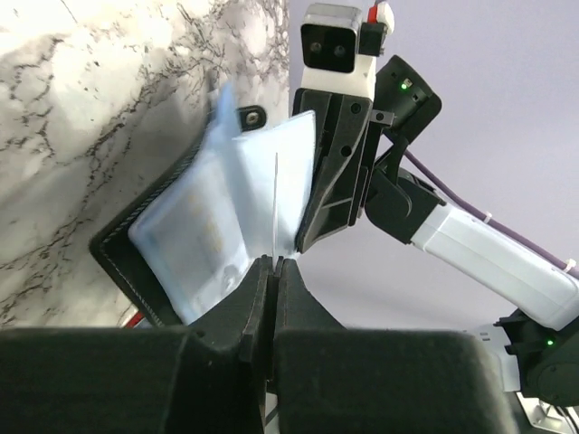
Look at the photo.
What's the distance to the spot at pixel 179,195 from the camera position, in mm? 149 millimeters
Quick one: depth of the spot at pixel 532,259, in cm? 34.7 centimeters
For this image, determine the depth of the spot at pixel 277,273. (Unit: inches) 4.8 inches
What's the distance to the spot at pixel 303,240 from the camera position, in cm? 22.5 centimeters
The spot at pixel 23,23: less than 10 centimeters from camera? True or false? False
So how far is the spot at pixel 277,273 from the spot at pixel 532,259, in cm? 33.1 centimeters
